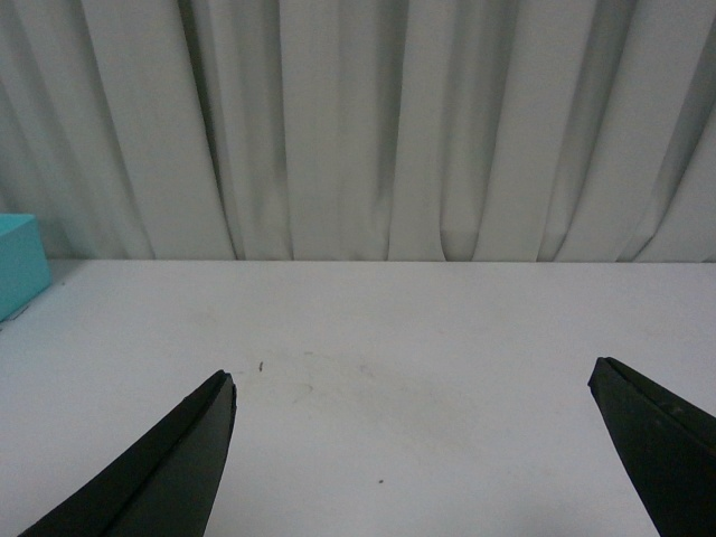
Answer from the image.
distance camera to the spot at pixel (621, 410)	90mm
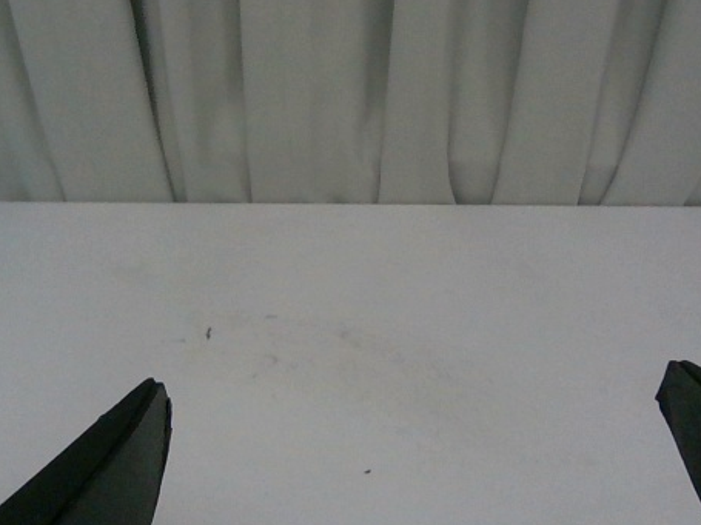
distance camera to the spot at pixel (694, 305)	571mm
